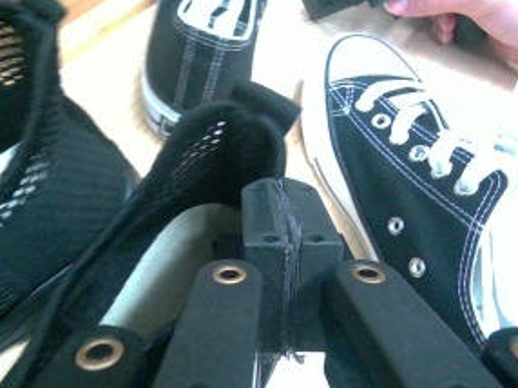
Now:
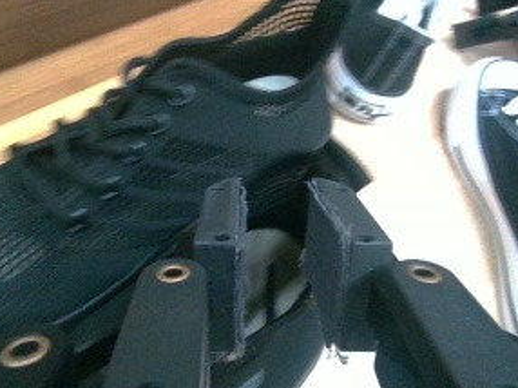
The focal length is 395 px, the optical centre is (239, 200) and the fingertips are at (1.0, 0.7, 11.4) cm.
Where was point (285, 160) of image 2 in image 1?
[34, 278]
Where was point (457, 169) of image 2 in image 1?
[322, 185]
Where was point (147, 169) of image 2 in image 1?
out of view
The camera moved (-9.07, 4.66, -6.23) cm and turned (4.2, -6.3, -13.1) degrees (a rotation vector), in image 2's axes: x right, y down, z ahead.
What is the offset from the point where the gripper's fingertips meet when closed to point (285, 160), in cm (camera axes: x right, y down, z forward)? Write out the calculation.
Match in image 1: (34, 278)
Lens distortion: small
With the camera's turn undone = (34, 278) rotated by (-4.2, 6.3, 13.1) degrees = (69, 261)
Shift in x = 69 − 285 = -216 px
Pixels from centre = 69 − 239 = -170 px
Depth = (focal length × move right − pixels from centre × move ahead) / shift = (395 × (-9.07) − (-170) × (-6.23)) / (-216) = (-3582.65 − 1059.1) / (-216) = -4641.75 / (-216) = 21.5 cm
Right of the camera = (x − centre x) × depth / focal length = (285 − 239) × 21.5 / 395 = 2.5 cm
Down from the camera = (y − centre y) × depth / focal length = (160 − 200) × 21.5 / 395 = -2.2 cm
Offset = (right, down, depth) − fingertips = (2.5, -2.2, 21.5) − (1.0, 0.7, 11.4) = (1.5, -2.9, 10.1) cm
Is that point where the fingertips would close? no
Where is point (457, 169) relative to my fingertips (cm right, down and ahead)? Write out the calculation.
Match in image 1: (322, 185)
Lens distortion: small
With the camera's turn undone = (322, 185) rotated by (-4.2, 6.3, 13.1) degrees = (366, 239)
Shift in x = 366 − 457 = -91 px
Pixels from centre = 366 − 239 = 127 px
Depth = (focal length × move right − pixels from centre × move ahead) / shift = (395 × (-9.07) − 127 × (-6.23)) / (-91) = (-3582.65 − (-791.21)) / (-91) = -2791.44 / (-91) = 30.7 cm
Right of the camera ≈ 17.1 cm
Down from the camera ≈ -2.4 cm
Offset = (right, down, depth) − fingertips = (17.1, -2.4, 30.7) − (1.0, 0.7, 11.4) = (16.1, -3.1, 19.3) cm
Is that point where the fingertips would close? no
